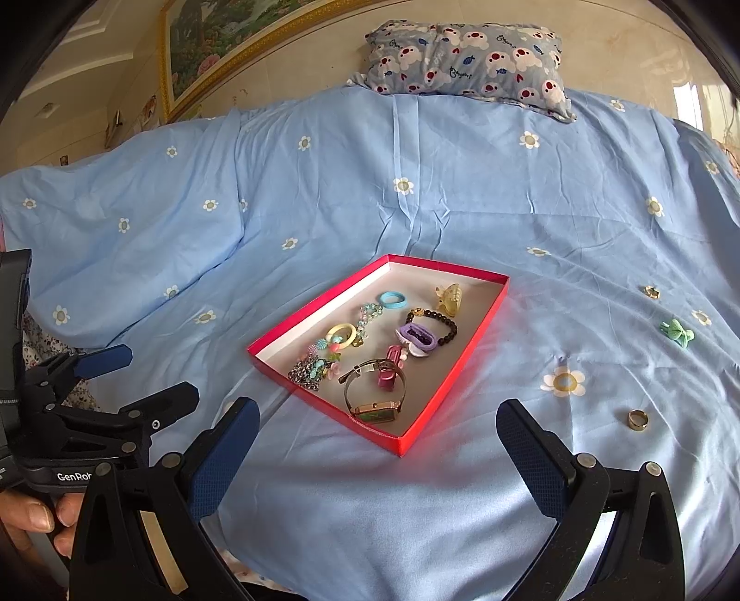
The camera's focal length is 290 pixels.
- Would pixel column 284, row 257 be farther from the viewpoint than pixel column 508, row 150? (yes/no)
- Yes.
- Give the depth of pixel column 603, row 238 relative to the camera. (Unit: mm)
- Roughly 408 millimetres.
- Estimate how far from the lens pixel column 510, row 388 is. (Unit: mm)
- Roughly 234 millimetres.
- Is pixel column 514, row 314 further back in the scene than pixel column 528, row 384? (yes/no)
- Yes.
- How far is pixel column 342, row 472 from me, looking through this camera (mm)?
- Roughly 191 millimetres.
